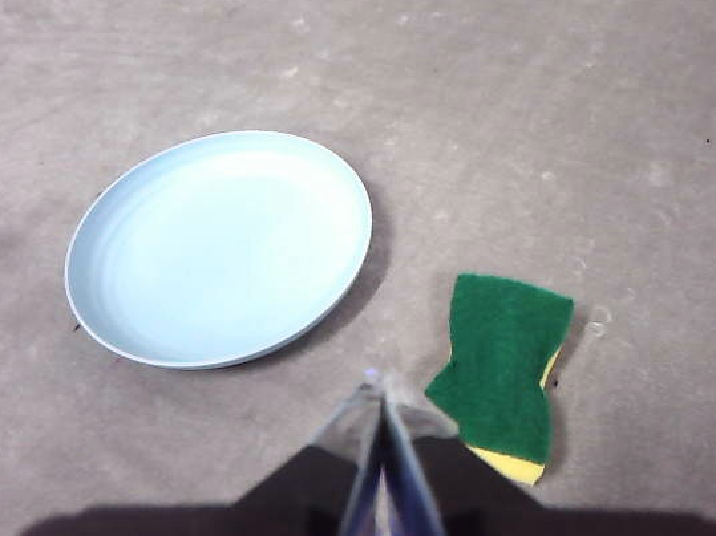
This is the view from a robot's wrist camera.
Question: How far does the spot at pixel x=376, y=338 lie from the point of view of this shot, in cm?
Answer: 36.3 centimeters

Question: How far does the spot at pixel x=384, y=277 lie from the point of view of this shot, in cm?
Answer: 39.1 centimeters

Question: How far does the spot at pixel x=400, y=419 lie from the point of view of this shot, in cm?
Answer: 10.6 centimeters

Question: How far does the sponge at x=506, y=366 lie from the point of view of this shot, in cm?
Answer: 30.4 centimeters

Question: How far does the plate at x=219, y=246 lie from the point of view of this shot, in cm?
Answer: 41.8 centimeters

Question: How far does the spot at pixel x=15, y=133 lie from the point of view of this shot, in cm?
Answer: 52.8 centimeters

